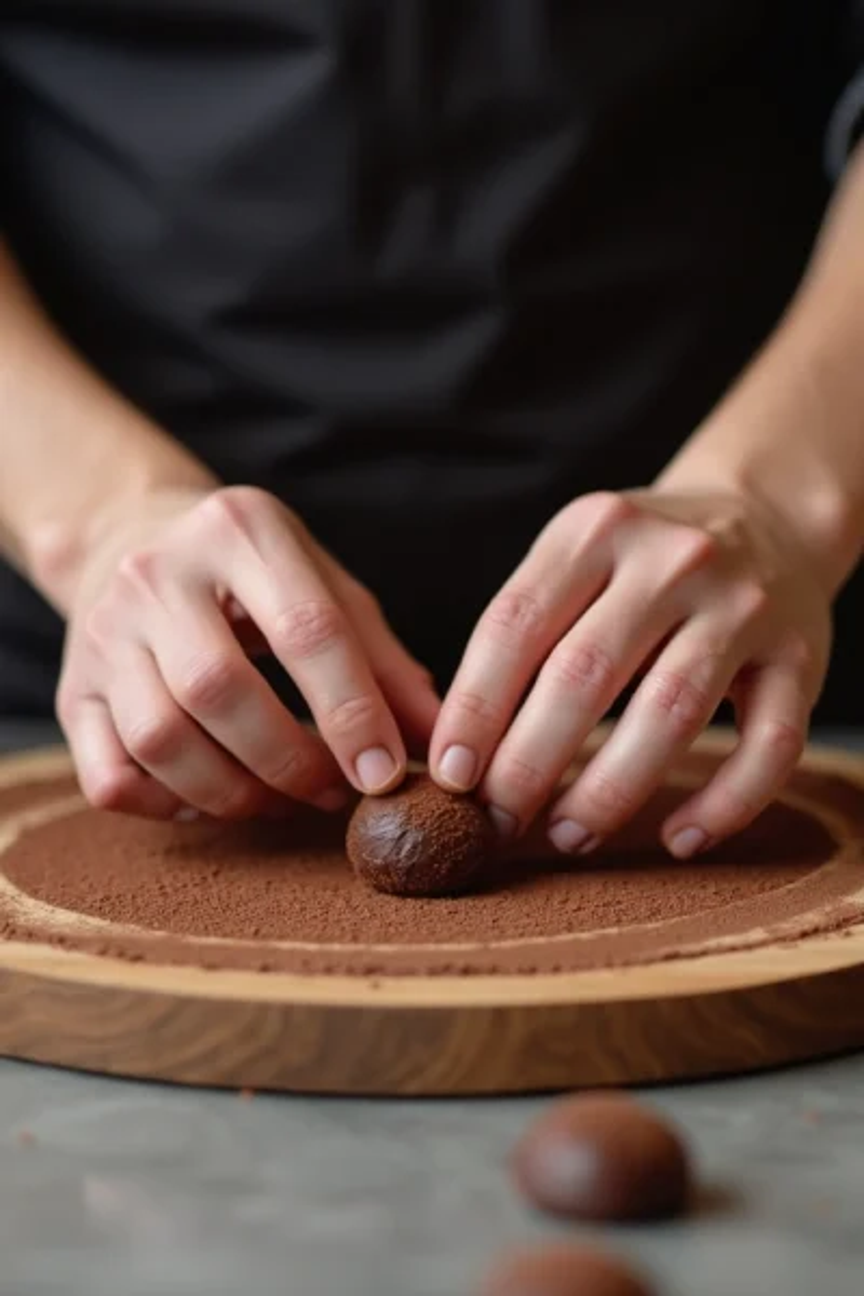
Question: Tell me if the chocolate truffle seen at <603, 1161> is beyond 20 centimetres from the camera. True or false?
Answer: True

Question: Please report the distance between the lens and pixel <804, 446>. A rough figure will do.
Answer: 73 centimetres

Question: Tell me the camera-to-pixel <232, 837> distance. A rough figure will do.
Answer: 70 centimetres

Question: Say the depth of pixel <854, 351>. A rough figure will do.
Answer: 76 centimetres

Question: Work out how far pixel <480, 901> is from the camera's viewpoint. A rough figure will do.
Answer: 65 centimetres

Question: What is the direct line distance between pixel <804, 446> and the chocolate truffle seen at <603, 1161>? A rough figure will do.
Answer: 27 centimetres

